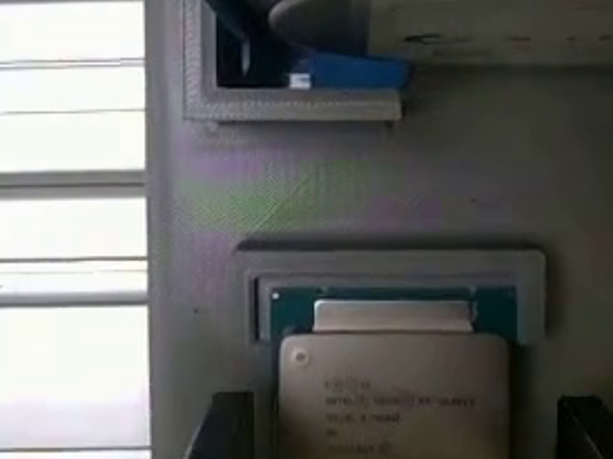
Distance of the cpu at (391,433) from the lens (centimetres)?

About 16.0 cm

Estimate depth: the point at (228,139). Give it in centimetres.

About 16.9 cm

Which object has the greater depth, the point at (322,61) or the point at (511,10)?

The point at (322,61)

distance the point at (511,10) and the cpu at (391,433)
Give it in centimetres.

About 8.7 cm

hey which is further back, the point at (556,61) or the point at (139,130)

The point at (139,130)

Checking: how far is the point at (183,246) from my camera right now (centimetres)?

About 17.2 cm

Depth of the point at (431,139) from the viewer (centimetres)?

About 16.7 cm

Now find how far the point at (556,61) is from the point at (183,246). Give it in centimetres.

About 7.8 cm

